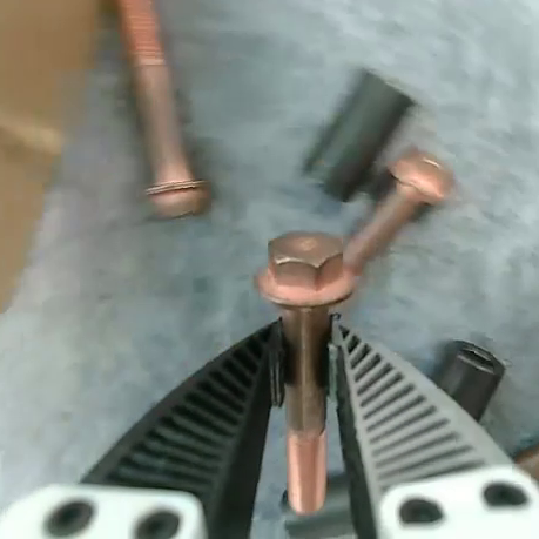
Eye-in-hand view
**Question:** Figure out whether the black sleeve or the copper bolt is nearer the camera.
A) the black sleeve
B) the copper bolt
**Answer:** B

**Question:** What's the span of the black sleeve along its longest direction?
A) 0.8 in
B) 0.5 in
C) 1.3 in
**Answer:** C

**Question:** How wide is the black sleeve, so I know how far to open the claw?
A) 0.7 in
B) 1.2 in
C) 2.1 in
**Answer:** A

